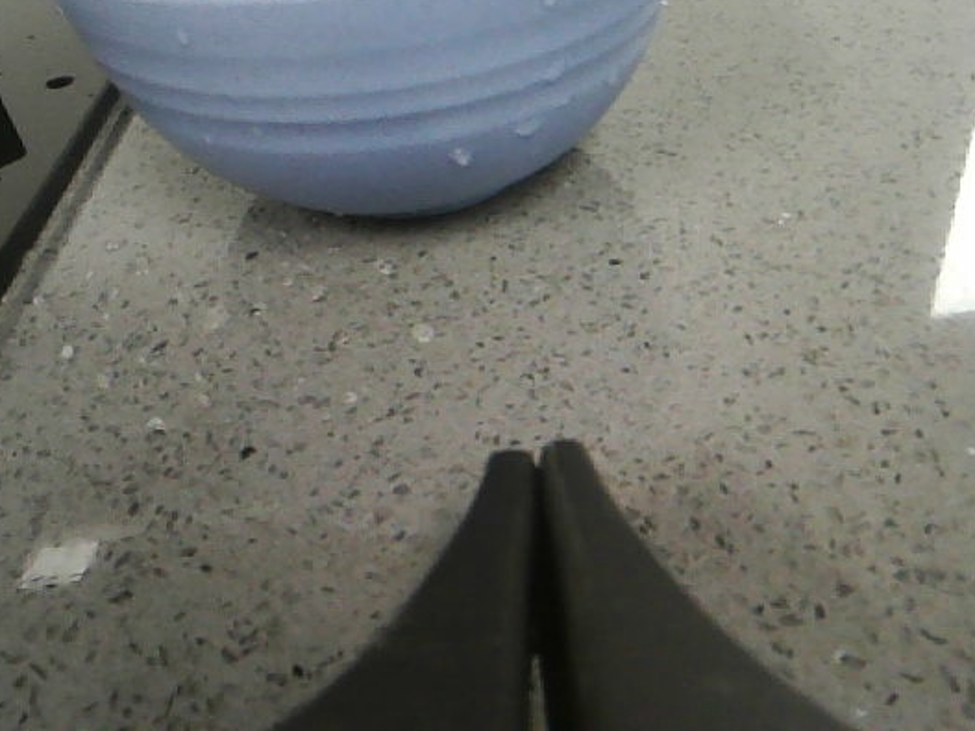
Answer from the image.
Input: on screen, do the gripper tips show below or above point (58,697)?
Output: above
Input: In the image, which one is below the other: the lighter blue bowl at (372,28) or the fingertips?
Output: the fingertips
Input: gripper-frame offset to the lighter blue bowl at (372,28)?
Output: left 0.029 m / up 0.054 m / forward 0.065 m
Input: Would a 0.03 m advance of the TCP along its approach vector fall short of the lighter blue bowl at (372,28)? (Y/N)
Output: Y
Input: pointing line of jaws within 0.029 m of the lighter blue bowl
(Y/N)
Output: N
